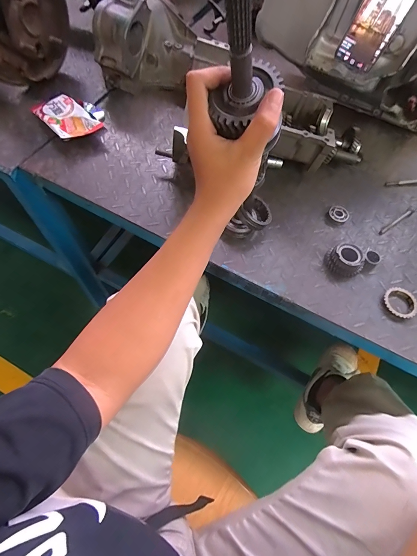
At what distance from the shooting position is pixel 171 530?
0.420 m

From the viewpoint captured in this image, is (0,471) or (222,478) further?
(222,478)

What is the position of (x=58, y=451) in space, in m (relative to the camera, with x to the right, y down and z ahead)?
(-0.136, 0.157, 0.268)

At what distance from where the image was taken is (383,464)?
353 mm

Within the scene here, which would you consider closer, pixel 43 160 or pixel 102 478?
pixel 102 478

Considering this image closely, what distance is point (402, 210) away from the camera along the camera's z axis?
0.611m

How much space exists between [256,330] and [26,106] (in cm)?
85.5

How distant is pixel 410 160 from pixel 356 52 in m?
0.288

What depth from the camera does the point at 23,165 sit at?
583 millimetres

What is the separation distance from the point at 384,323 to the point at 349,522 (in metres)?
0.284

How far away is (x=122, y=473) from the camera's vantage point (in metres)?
0.391

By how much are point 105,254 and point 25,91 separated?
493 millimetres

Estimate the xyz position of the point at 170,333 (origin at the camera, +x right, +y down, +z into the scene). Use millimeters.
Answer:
(-45, 65, 352)

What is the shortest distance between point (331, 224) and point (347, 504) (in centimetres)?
44.4

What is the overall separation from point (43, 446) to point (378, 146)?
836mm

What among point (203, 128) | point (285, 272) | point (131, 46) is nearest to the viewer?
point (203, 128)

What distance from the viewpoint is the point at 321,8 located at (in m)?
0.520

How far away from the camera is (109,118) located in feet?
2.161

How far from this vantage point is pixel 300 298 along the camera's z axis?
0.504 m

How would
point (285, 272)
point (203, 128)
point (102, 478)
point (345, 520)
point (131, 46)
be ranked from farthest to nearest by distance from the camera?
point (131, 46)
point (285, 272)
point (102, 478)
point (345, 520)
point (203, 128)

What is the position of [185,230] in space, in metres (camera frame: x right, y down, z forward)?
(-0.026, -0.052, 0.329)

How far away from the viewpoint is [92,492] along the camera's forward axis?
382 millimetres

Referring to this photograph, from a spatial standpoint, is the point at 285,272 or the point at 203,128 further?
the point at 285,272
